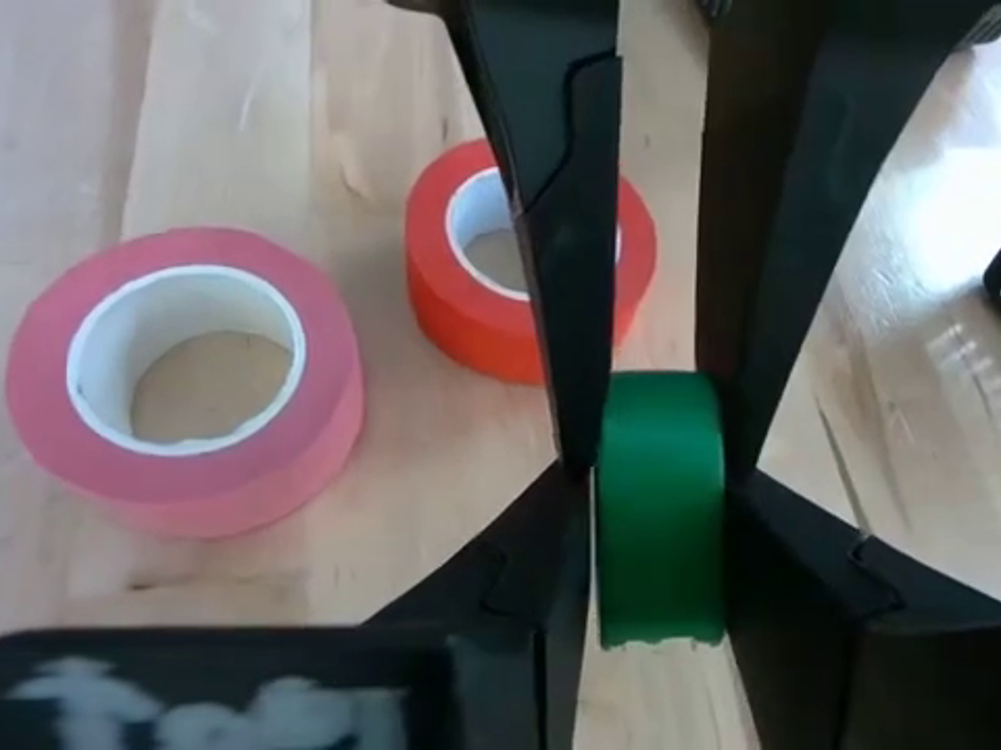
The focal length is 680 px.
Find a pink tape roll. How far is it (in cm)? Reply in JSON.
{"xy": [180, 284], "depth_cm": 14.2}
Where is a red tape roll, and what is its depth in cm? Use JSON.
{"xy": [472, 315], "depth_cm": 15.1}
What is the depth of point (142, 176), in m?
0.177
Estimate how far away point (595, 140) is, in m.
0.078
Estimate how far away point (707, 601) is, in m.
0.091
